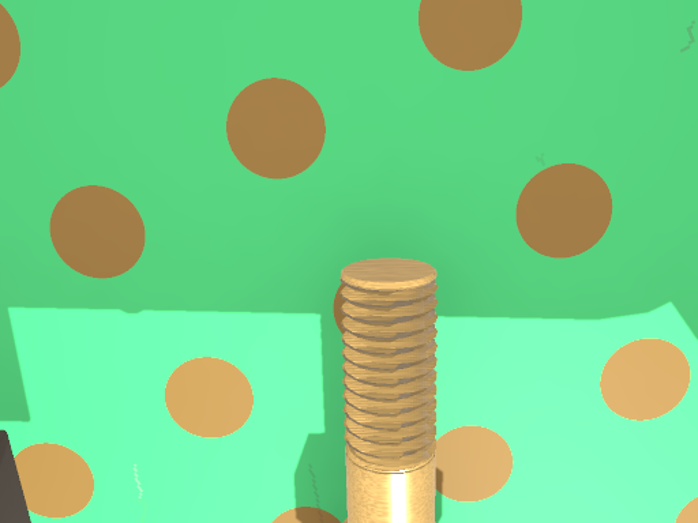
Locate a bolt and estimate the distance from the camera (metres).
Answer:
(390,390), 0.076 metres

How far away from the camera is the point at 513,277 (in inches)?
3.44

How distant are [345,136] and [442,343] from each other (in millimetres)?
31

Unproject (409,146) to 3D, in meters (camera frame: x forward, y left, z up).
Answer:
(0.083, -0.008, 0.015)

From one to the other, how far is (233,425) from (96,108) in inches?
1.86

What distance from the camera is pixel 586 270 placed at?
0.087 meters

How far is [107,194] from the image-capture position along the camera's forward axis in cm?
8.5

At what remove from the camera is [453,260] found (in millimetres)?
87

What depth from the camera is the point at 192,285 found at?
0.088 meters

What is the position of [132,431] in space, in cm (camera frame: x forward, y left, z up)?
(9.3, 3.1, -2.5)

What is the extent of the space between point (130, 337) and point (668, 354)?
0.247ft

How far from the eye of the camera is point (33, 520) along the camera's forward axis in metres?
0.097

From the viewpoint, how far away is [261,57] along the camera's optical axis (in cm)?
8.0

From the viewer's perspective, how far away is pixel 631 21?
79mm
